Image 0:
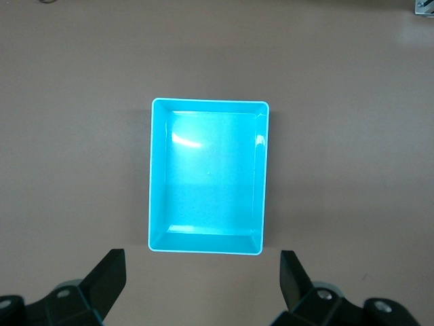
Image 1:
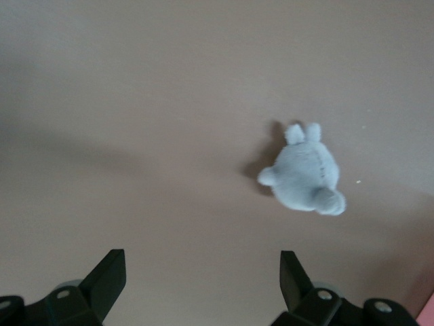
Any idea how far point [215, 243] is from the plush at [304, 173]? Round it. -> 17 cm.
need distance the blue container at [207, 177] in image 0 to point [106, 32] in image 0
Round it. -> 42 cm.
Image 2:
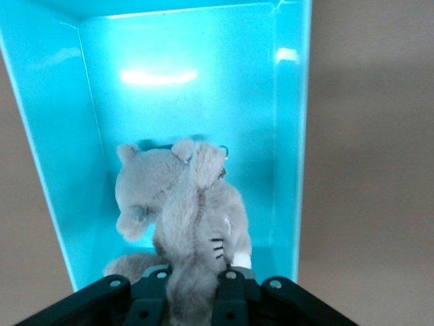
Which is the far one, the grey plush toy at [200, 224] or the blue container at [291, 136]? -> The blue container.
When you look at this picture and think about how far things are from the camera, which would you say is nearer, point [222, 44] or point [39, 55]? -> Point [39, 55].
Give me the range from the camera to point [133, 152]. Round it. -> 31 cm.
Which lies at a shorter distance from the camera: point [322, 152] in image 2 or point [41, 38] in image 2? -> Point [41, 38] in image 2.
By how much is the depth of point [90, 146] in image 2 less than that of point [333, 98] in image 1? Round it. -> 5 cm.
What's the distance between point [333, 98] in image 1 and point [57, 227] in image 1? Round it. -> 40 cm.
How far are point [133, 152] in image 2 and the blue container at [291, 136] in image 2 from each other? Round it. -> 18 cm.
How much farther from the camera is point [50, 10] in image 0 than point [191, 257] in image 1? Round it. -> 24 cm.
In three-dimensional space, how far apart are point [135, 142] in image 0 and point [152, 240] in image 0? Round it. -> 24 cm.
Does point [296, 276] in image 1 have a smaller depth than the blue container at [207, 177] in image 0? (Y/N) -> Y.
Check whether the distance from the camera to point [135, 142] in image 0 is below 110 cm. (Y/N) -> Y.
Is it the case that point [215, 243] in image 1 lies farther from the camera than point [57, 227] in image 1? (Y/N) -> Y.
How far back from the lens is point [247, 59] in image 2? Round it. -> 29 cm.
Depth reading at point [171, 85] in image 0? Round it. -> 64 cm.
